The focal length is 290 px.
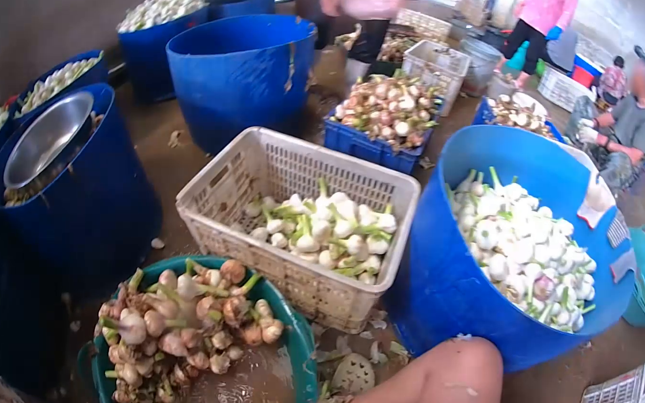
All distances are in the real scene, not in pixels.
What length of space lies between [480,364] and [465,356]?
0.030 metres

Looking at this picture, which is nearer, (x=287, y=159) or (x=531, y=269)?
(x=531, y=269)

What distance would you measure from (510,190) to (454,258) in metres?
0.498

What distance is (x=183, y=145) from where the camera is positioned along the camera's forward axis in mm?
1257

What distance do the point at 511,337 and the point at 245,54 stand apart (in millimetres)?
1023

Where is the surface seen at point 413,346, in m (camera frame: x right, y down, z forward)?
(0.238, 0.399, 0.702)

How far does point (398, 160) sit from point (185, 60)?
83.3cm

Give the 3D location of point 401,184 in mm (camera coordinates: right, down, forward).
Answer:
(206, -45, 751)

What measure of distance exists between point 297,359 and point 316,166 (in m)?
0.528

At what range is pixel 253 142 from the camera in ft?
2.842

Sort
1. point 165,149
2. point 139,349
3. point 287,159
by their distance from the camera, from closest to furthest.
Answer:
point 139,349 → point 287,159 → point 165,149

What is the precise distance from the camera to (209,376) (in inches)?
21.71

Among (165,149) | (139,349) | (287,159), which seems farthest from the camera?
(165,149)

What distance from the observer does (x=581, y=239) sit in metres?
0.648

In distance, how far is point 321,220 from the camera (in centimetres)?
83.4

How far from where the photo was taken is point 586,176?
2.001 feet

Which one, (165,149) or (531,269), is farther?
(165,149)

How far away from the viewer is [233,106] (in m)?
0.973

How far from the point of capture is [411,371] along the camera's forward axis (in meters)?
0.459

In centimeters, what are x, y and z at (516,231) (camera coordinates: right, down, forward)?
(46.3, 7.5, 59.1)

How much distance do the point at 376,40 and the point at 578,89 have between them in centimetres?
270.2

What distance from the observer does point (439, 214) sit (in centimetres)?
48.1
